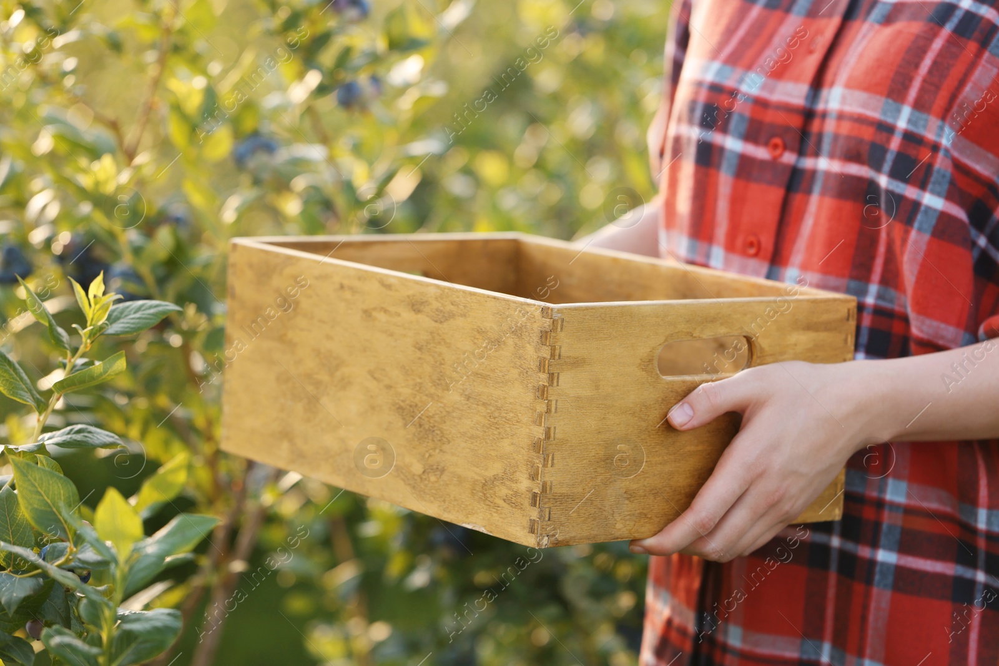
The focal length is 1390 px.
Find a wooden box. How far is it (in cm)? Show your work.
Location: (502, 374)
Endpoints: (227, 359), (846, 359)
Size in the image = 846 - 227 = 619 px
Real size ≈ 39.0 cm
Depth = focal length · real size / size in the image = 1390 · 39.0 / 619 = 87.6 cm
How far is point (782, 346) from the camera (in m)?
0.892
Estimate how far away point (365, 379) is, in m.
0.903
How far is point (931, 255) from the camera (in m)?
0.944
